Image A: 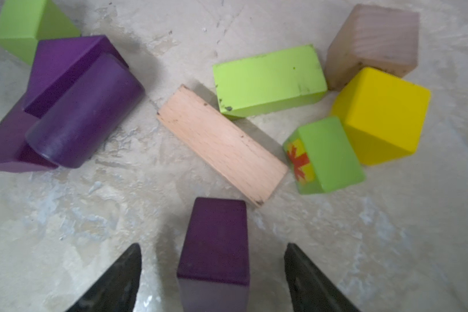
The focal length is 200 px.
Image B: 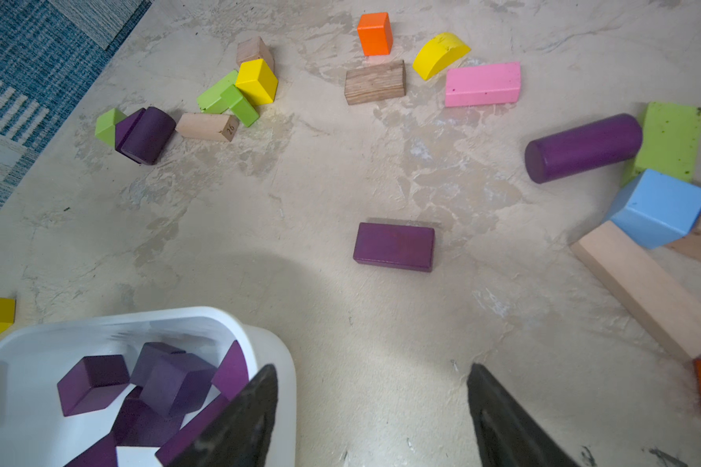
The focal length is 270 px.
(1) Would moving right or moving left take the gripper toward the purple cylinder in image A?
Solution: Left.
